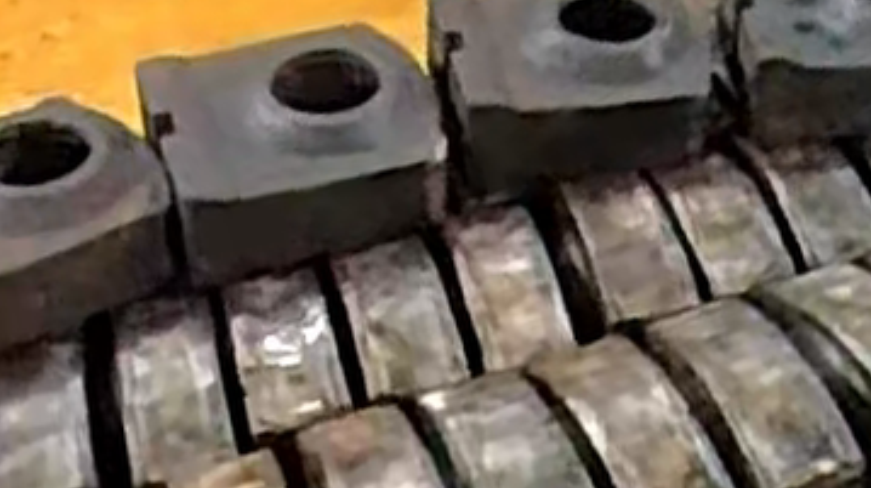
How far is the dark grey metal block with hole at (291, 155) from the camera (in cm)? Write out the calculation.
Edges: (164, 173), (439, 106)
Physical span ≈ 19.2 cm
Span in the image = √((439 - 164)² + (173 - 106)²) = 283 px
Focal length ≈ 1680 px
Depth = focal length × physical span / span in the image = 1680 × 19.2 / 283 = 114.0 cm
